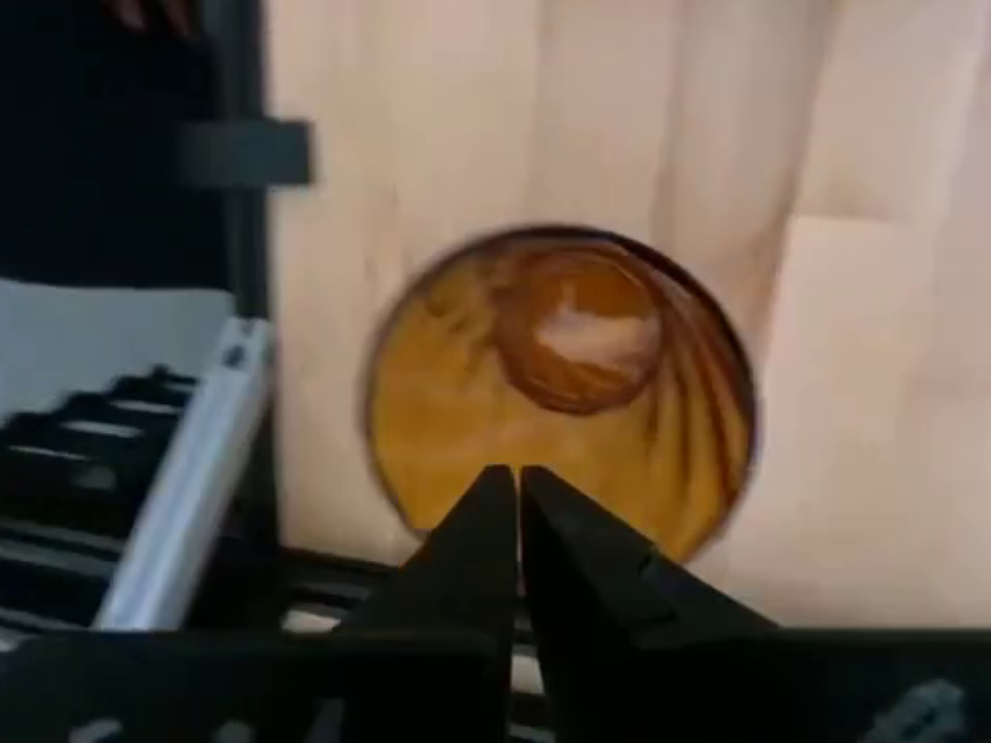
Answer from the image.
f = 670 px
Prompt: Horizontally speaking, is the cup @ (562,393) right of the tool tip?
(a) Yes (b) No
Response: a

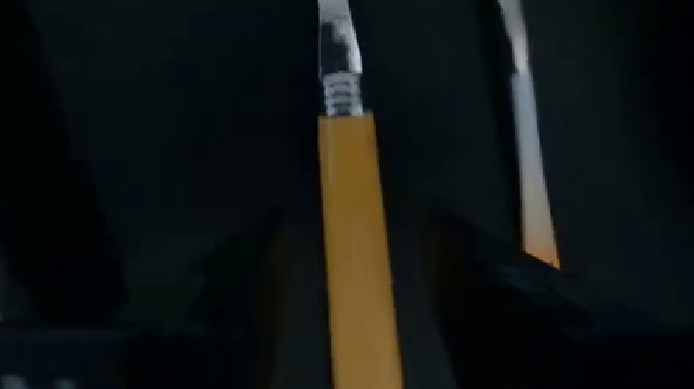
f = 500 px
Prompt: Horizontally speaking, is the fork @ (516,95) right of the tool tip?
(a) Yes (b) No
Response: a

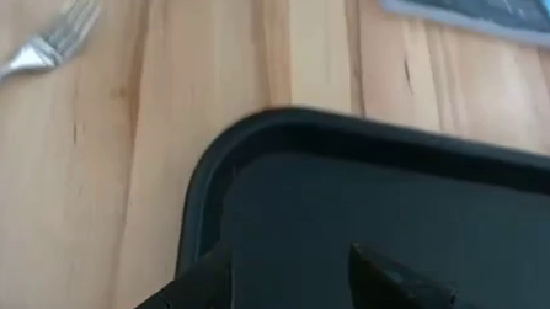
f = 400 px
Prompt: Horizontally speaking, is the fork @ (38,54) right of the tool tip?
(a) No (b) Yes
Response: a

